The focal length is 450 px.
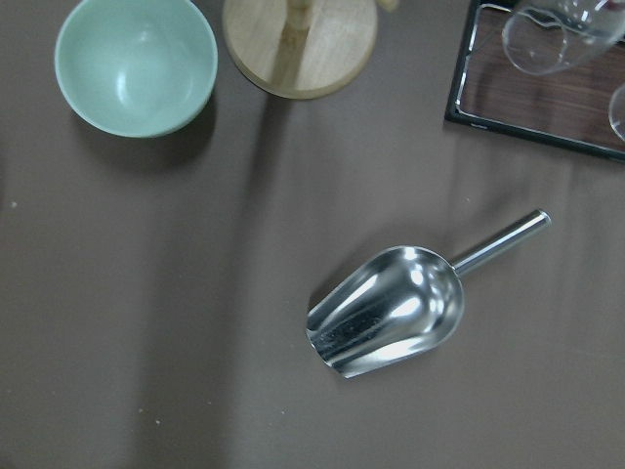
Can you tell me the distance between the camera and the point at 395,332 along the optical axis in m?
0.417

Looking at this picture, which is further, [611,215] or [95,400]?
[611,215]

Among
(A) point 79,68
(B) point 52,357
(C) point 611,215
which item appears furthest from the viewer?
(C) point 611,215

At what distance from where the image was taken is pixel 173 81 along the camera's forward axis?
16.77 inches

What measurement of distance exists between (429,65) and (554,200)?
184 millimetres

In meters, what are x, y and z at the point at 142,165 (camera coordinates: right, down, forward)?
(-0.164, -0.064, 0.431)

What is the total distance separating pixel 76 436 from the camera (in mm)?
420

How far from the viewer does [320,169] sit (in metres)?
0.440

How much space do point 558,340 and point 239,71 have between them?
410mm

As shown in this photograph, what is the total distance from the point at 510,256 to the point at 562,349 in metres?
0.106

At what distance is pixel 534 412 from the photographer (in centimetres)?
44.3

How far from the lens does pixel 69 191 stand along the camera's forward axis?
42.7 cm

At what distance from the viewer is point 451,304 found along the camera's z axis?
0.403 metres

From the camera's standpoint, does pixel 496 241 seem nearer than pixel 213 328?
Yes

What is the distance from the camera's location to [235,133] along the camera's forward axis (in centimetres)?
43.7

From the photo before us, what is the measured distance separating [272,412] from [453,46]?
40.1 centimetres

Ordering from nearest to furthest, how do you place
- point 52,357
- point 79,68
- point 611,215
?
point 79,68, point 52,357, point 611,215

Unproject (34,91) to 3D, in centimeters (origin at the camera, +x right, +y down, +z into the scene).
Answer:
(-26.5, -13.5, 42.8)

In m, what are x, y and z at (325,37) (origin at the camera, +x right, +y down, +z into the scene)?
(0.012, -0.189, 0.436)

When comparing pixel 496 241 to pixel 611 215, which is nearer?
pixel 496 241

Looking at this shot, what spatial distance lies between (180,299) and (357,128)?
238 mm

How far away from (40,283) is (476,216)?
16.63 inches

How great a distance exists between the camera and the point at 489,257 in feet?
1.315
